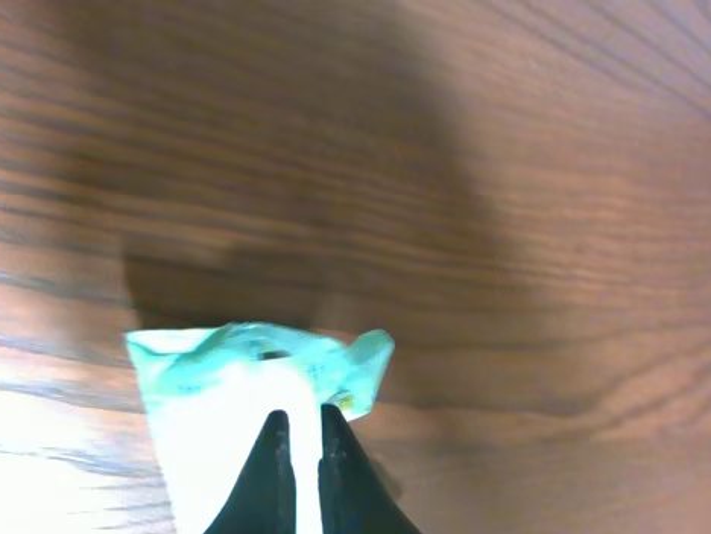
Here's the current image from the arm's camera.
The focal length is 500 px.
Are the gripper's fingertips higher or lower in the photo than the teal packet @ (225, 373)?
lower
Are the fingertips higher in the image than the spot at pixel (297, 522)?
yes
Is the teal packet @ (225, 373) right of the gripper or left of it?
left
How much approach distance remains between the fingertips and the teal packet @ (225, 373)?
roughly 2.1 in
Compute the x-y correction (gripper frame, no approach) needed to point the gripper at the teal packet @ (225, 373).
left 0.8 in; down 0.8 in
